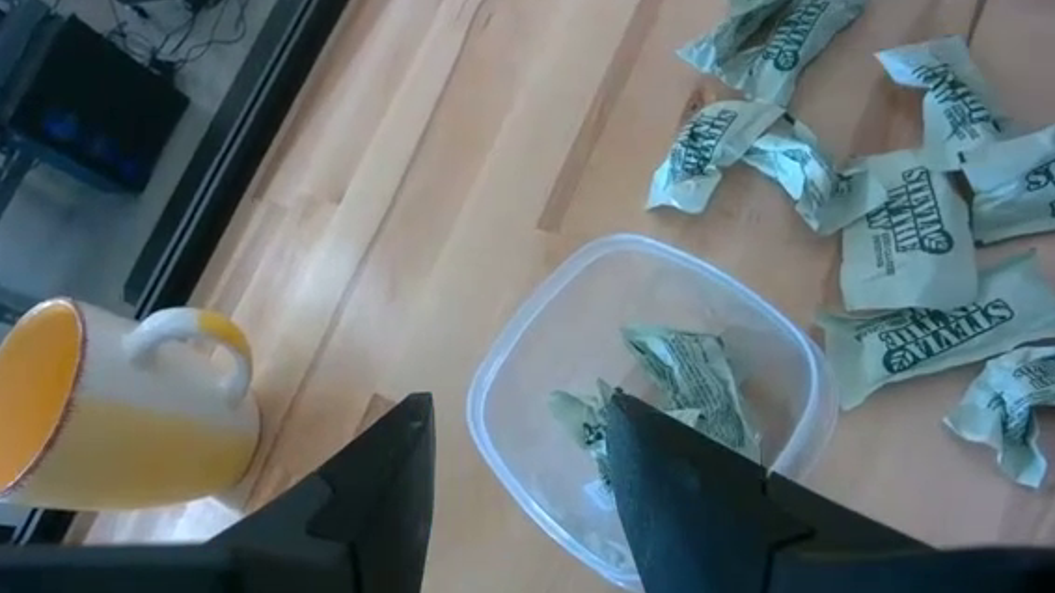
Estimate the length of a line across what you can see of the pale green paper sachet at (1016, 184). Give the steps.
Physical size ≈ 2.7 cm
Endpoints: (1009, 140), (1024, 234)
Apparent size = sqrt((1024 - 1009)^2 + (234 - 140)^2) = 95 px
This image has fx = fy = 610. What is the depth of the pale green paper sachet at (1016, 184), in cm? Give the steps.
Distance = focal length * physical size / apparent size = 610 * 2.7 / 95 = 17.3 cm
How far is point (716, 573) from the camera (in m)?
0.068
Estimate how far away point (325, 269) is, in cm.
33.3
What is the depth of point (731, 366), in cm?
20.1
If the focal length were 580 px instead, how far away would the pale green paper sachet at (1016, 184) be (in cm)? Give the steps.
Distance = focal length * physical size / apparent size = 580 * 2.7 / 95 = 16.5 cm
